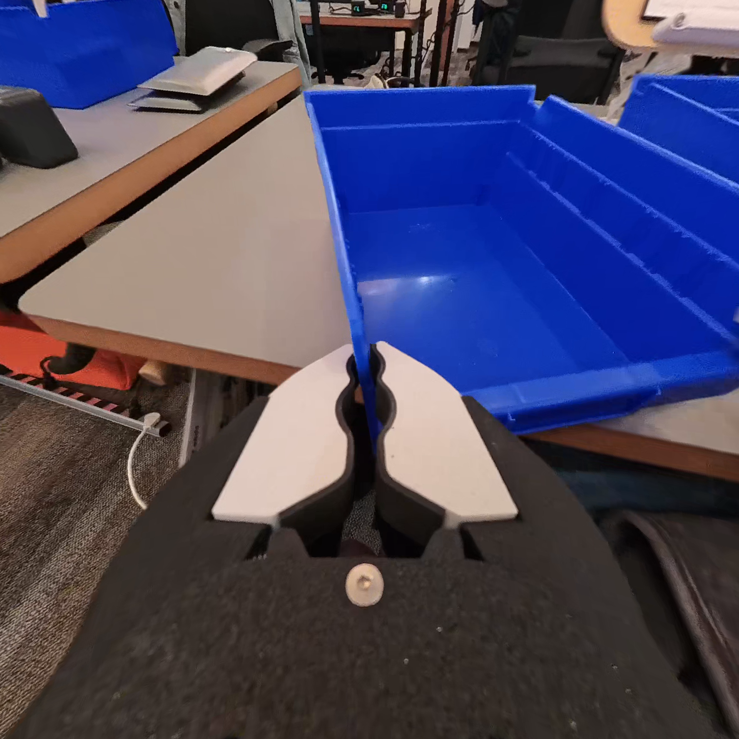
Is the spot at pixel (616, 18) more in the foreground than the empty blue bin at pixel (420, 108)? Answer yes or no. no
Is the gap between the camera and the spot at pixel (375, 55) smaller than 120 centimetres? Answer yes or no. no
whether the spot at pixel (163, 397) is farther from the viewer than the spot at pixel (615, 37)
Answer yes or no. yes
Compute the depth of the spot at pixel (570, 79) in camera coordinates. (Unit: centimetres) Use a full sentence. The scene depth at the spot at pixel (570, 79) is 128.6 centimetres.
